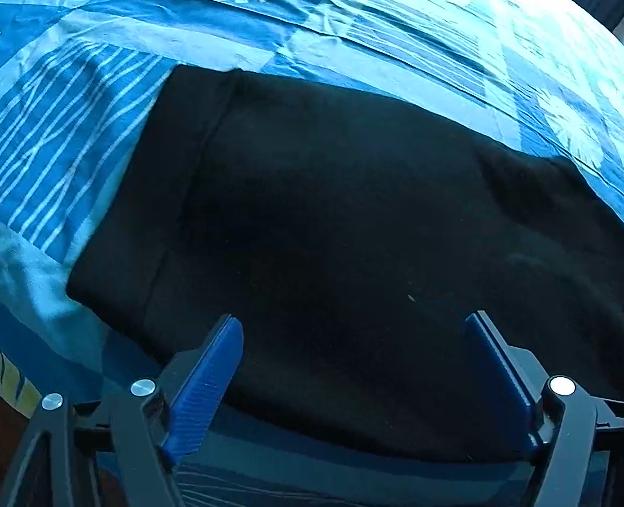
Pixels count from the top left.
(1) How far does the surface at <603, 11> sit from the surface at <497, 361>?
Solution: Roughly 3392 mm in a straight line.
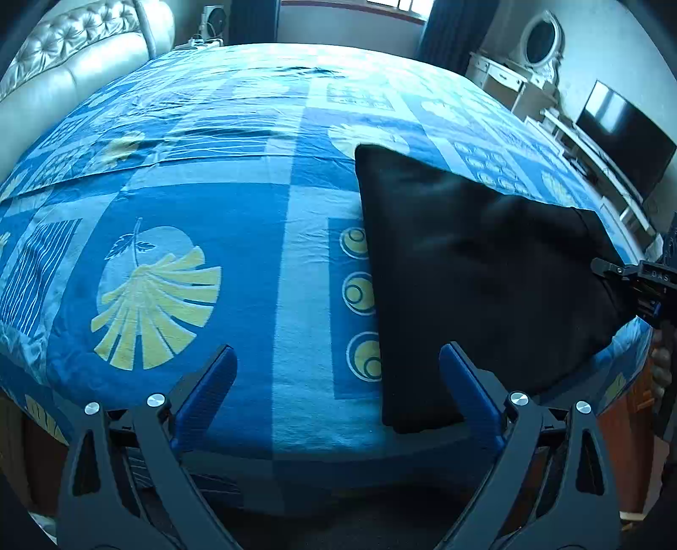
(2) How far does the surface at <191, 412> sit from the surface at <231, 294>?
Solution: Roughly 120 mm in a straight line.
